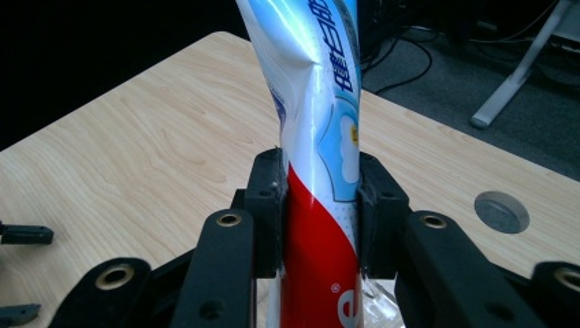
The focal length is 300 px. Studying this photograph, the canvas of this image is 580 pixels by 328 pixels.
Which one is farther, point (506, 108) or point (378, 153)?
point (506, 108)

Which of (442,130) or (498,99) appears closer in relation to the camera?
(442,130)

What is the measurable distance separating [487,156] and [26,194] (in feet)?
1.830

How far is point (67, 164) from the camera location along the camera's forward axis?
0.390 metres

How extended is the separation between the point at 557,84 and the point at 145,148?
5.931 feet

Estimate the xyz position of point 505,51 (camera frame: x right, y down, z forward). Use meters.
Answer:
(1.156, -0.604, 1.579)

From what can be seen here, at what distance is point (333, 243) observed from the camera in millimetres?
78

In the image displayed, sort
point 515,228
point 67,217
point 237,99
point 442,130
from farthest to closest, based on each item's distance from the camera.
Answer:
point 237,99 > point 442,130 > point 67,217 > point 515,228

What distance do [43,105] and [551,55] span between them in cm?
213.7

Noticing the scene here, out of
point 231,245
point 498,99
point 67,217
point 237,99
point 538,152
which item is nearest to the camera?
point 231,245

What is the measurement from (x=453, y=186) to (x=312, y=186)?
30.0cm

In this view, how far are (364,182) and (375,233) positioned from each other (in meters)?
0.016

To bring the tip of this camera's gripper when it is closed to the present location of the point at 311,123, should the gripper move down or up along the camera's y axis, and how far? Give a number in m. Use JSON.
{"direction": "up", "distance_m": 0.017}

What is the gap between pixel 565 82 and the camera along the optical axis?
4.594 ft

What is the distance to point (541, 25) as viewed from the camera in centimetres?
143.3

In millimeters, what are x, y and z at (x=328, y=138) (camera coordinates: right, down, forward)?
(11, -7, 81)

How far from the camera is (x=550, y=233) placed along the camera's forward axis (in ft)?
0.932

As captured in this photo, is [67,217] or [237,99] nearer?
[67,217]

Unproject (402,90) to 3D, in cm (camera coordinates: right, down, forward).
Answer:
(55.1, -35.5, 144.3)

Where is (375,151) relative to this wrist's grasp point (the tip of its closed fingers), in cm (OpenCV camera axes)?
(9.6, -2.2, 25.2)

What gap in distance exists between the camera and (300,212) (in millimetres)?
80

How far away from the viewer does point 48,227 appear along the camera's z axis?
0.331 meters

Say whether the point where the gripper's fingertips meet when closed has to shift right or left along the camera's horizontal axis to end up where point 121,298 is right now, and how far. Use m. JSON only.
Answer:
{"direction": "left", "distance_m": 0.040}

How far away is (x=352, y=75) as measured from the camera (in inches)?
3.31

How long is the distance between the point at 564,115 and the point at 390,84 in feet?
2.413

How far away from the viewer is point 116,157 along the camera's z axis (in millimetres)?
390

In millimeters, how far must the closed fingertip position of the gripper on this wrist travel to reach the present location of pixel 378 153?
268
